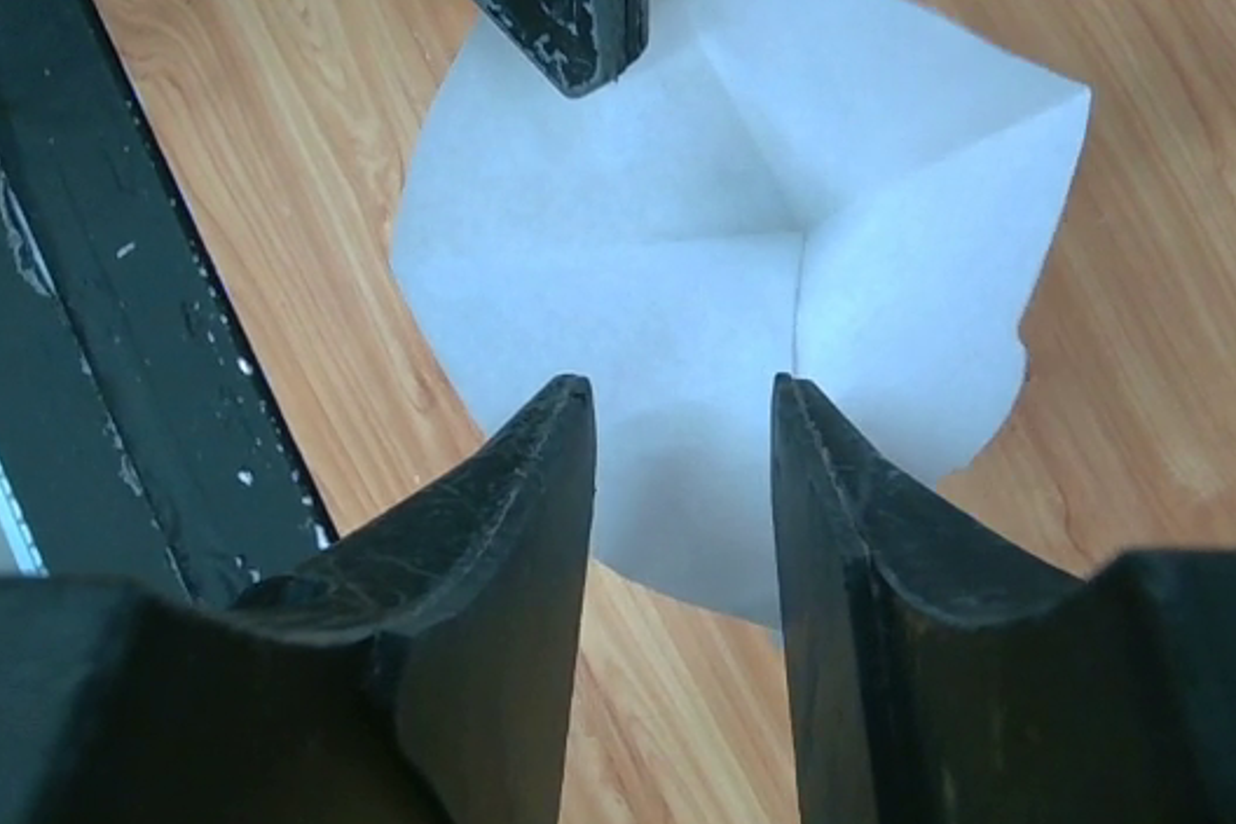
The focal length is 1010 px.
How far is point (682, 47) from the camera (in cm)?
16.9
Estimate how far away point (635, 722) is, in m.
0.373
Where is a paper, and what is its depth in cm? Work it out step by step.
Pixel: (757, 216)
Edges: (426, 122), (1009, 406)
Apparent size = √((1009 − 426)² + (406 − 122)²) = 648 px
True size ≈ 10.4 cm
Distance from the camera = focal length × true size / apparent size = 1010 × 10.4 / 648 = 16.2 cm
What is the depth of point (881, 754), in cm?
6.3
